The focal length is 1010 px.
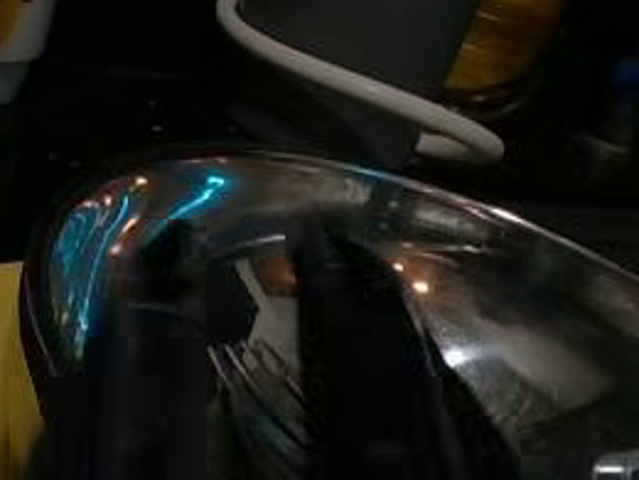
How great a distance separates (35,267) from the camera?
0.520 ft

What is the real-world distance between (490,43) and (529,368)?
13.01 inches

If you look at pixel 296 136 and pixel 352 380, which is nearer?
pixel 352 380

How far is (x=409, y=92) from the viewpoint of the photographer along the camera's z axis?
1.463 feet

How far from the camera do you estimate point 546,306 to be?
247 millimetres

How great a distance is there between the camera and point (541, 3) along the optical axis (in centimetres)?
53.5

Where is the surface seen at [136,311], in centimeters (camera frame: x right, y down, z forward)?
(-1.6, 0.6, 8.8)

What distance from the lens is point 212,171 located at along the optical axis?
21.4 cm

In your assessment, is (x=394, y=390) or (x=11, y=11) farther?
(x=11, y=11)

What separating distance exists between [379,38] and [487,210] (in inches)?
8.01

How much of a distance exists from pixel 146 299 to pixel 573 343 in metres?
0.169

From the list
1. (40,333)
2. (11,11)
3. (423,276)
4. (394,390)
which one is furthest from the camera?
(11,11)

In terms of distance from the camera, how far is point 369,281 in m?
0.096

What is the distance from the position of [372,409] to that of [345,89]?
36.0cm

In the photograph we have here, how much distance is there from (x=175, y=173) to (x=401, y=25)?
25.3 cm

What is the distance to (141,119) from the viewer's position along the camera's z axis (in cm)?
45.0

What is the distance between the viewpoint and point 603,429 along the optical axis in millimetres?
229

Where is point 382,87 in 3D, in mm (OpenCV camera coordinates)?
(26, -65, 431)

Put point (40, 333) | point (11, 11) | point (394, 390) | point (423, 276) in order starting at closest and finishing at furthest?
1. point (394, 390)
2. point (40, 333)
3. point (423, 276)
4. point (11, 11)

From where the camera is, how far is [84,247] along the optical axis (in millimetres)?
170

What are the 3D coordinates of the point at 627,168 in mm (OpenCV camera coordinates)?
(181, -44, 626)
